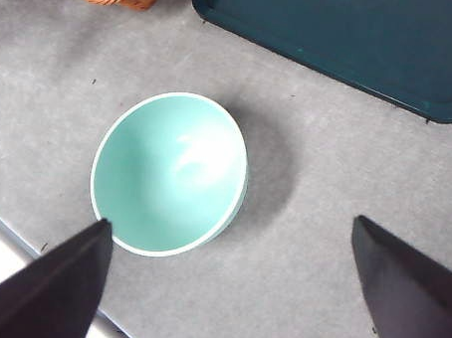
the dark green tray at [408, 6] L/R of the jaws:
right
fingertip-to-teal bowl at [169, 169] distance:
25.9 centimetres
axial distance tip to the dark green tray:
27.0 centimetres
